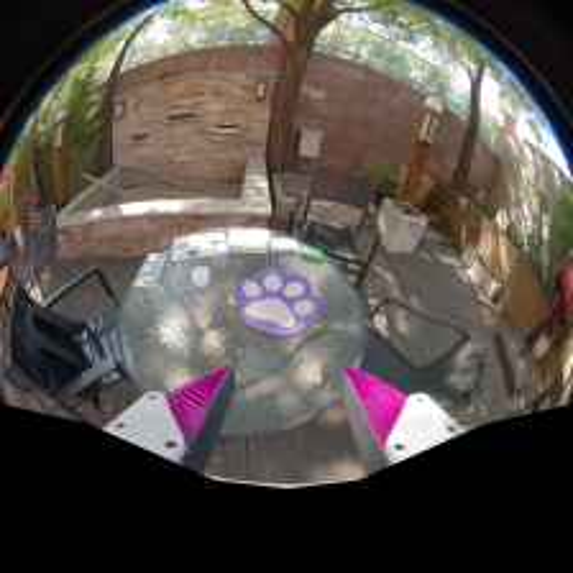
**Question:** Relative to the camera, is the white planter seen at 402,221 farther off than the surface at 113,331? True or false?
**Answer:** True.

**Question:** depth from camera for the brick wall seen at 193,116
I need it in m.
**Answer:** Approximately 2.250 meters.

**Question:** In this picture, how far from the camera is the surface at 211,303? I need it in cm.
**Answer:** The depth is 63.3 centimeters.

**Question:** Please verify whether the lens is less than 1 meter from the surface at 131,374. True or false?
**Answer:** True.

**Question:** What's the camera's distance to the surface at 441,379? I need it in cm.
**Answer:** Around 68.9 centimeters.

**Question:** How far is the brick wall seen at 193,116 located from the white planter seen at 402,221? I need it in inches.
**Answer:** Looks like 122.0 inches.

